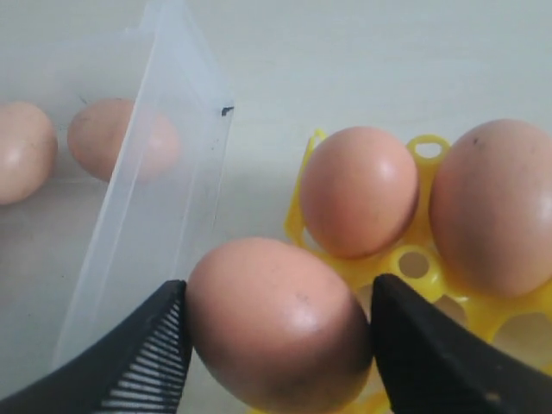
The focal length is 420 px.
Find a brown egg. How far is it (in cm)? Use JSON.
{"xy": [276, 331], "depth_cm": 9.6}
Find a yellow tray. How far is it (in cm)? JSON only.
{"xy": [416, 263], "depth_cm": 13.9}
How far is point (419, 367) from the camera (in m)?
0.09
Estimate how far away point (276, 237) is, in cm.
20.4
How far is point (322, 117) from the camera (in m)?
0.23
